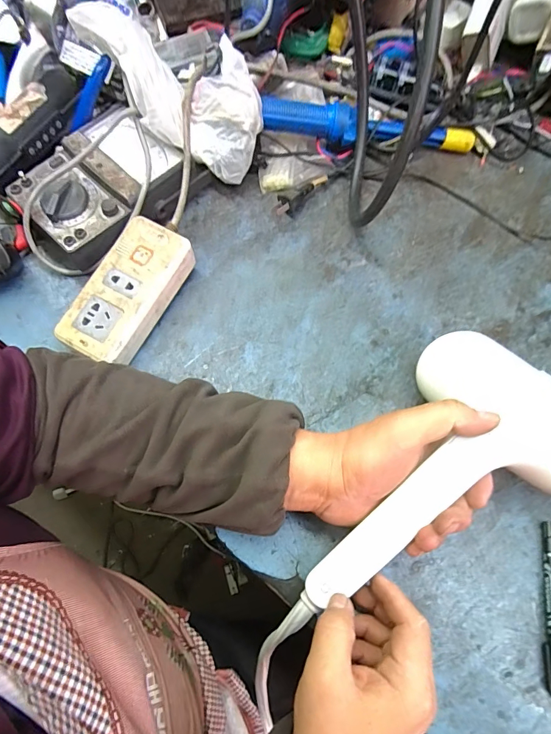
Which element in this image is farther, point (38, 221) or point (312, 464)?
point (38, 221)

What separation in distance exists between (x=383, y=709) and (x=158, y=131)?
0.529 m

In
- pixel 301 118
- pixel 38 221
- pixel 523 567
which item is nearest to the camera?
pixel 523 567

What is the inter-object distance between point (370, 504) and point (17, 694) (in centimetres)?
24.0

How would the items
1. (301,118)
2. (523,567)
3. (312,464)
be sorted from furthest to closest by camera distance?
(301,118)
(523,567)
(312,464)

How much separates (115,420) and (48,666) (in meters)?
0.159

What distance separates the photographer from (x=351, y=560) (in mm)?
277

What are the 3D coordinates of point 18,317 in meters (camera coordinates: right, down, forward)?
(-0.272, -0.047, 0.406)

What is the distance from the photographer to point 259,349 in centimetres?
40.1

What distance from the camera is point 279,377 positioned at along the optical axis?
387 millimetres

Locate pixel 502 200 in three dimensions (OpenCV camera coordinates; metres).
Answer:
(0.250, -0.175, 0.495)

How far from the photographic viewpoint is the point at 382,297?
433 mm

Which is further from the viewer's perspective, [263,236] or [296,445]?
[263,236]

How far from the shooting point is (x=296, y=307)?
423 mm

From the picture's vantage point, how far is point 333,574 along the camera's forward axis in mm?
276

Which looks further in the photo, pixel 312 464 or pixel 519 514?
pixel 519 514

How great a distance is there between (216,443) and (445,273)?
0.321 meters

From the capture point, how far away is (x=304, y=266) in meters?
0.447

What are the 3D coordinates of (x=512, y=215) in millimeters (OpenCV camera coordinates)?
(258, -156, 485)

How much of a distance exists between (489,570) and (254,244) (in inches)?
15.57

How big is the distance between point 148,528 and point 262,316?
899 millimetres

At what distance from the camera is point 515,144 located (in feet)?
1.714

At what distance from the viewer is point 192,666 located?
1.149ft
